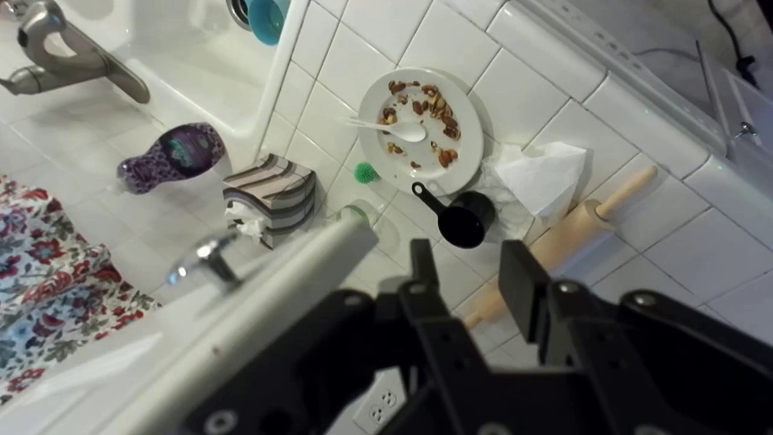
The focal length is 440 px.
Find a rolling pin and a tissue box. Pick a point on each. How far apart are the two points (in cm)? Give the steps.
Rolling pin: pixel (583, 227), depth ≈ 60.0 cm
Tissue box: pixel (272, 186), depth ≈ 79.7 cm
Gap in the image plane ≈ 47.7 cm
Depth gap = 79.7 - 60.0 = 19.7 cm
Distance = √(gap in the image plane² + depth gap²) = √(47.7² + 19.7²) = 51.6 cm
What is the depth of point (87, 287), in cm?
69.8
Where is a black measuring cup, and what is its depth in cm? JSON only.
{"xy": [465, 218], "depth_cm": 67.1}
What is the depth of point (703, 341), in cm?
10.3
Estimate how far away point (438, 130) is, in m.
0.674
